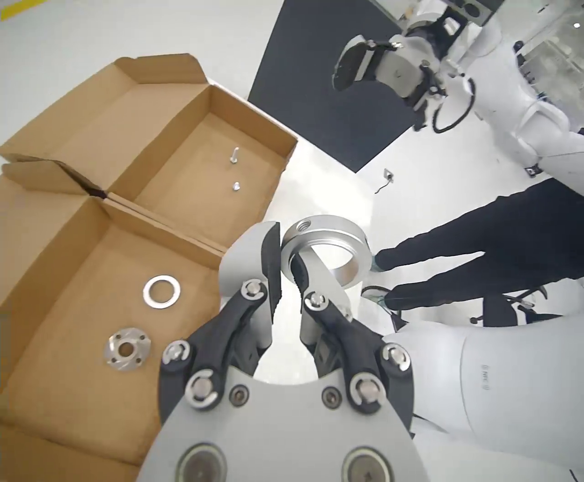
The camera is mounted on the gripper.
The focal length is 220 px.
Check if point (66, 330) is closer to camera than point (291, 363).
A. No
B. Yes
B
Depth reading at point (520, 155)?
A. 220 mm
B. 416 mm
B
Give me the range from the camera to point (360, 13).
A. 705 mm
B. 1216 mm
A
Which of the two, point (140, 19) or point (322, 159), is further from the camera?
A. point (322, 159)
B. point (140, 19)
B
